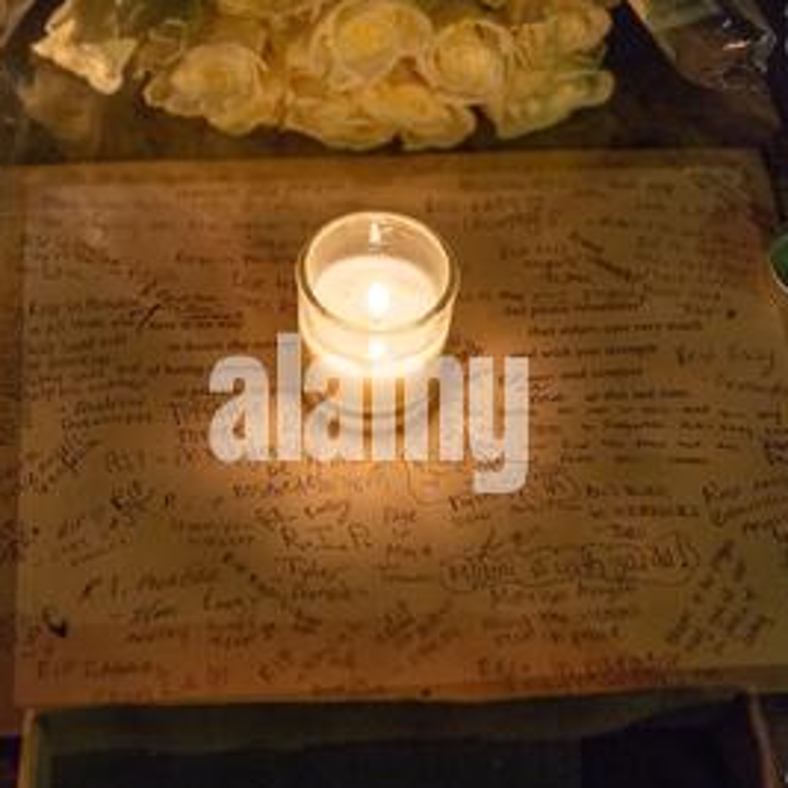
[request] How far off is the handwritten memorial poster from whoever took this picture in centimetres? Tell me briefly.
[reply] It's roughly 64.9 cm from the lens.
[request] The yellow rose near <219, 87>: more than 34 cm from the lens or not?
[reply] yes
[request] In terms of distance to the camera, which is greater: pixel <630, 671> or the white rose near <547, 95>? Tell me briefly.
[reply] It would be the white rose near <547, 95>.
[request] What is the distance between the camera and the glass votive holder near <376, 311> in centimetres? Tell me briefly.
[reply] Somewhere near 66.0 cm.
